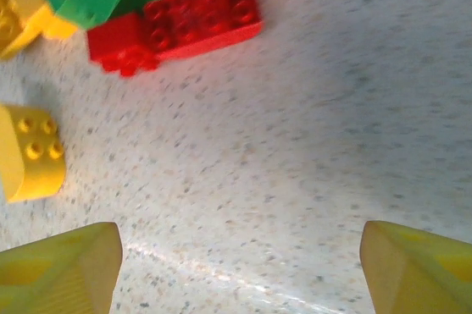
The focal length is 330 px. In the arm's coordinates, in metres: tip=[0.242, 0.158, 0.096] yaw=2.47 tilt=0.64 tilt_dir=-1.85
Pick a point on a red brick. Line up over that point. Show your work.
Red brick: at (204, 18)
Going straight down, the gripper lands at: (284, 201)
Offset right in the image ≈ -0.035 m
Offset up in the image ≈ 0.095 m
Image right, in the arm's axes = (cos(yaw), sin(yaw)) = (cos(2.47), sin(2.47)) = (-0.783, 0.622)
Image up, in the arm's axes = (-sin(yaw), cos(yaw)) = (-0.622, -0.783)
Move = offset right × image right + offset up × image up = -0.035 × (-0.783, 0.622) + 0.095 × (-0.622, -0.783) = (-0.032, -0.096) m
New position = tip + move = (0.242, 0.158) + (-0.032, -0.096) = (0.210, 0.062) m
Distance to move = √((-0.032)² + (-0.096)²) = 0.101 m
Already lined up (within 0.02 m)? 0.101 ≥ 0.02, so no
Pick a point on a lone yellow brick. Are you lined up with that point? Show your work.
Lone yellow brick: at (24, 151)
Going straight down, the gripper lands at: (284, 201)
Offset right in the image ≈ -0.146 m
Offset up in the image ≈ 0.027 m
Image right, in the arm's axes = (cos(yaw), sin(yaw)) = (cos(2.47), sin(2.47)) = (-0.783, 0.622)
Image up, in the arm's axes = (-sin(yaw), cos(yaw)) = (-0.622, -0.783)
Move = offset right × image right + offset up × image up = -0.146 × (-0.783, 0.622) + 0.027 × (-0.622, -0.783) = (0.098, -0.112) m
New position = tip + move = (0.242, 0.158) + (0.098, -0.112) = (0.340, 0.046) m
Distance to move = √(0.098² + (-0.112)²) = 0.149 m
Lined up (within 0.02 m)? 0.149 ≥ 0.02, so no
